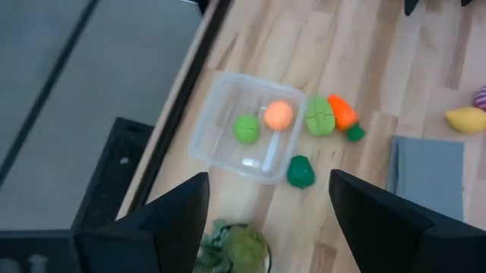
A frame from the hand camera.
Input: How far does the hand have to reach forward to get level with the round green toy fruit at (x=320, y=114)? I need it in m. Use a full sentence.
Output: The approach depth from the fingertips to the round green toy fruit at (x=320, y=114) is about 0.327 meters.
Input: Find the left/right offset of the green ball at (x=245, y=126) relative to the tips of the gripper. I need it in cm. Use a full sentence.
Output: To line the gripper up with the green ball at (x=245, y=126), it needs to move 1.1 centimeters to the left.
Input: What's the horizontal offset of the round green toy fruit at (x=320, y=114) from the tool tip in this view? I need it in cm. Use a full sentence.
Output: The left/right gap between the gripper fingers and the round green toy fruit at (x=320, y=114) measures 12.1 centimeters to the right.
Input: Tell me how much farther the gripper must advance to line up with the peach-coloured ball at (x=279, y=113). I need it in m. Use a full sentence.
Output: Moving straight along its axis, the tool tip reaches the level of the peach-coloured ball at (x=279, y=113) after 0.327 meters.
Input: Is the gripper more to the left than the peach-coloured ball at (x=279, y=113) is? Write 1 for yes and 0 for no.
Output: 1
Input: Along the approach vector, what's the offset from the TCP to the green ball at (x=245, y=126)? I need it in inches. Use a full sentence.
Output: Ignoring sideways offset, the green ball at (x=245, y=126) is ahead of the fingertips along the approach axis by 12.9 inches.
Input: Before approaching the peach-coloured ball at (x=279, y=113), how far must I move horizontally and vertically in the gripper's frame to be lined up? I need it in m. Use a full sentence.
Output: Aligning the claw with the peach-coloured ball at (x=279, y=113) in the gripper frame takes 0.048 meters to the right and 0.050 meters down.
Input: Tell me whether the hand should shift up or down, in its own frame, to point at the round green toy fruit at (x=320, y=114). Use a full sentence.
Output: For pointing at the round green toy fruit at (x=320, y=114), the required vertical shift in the gripper frame is down.
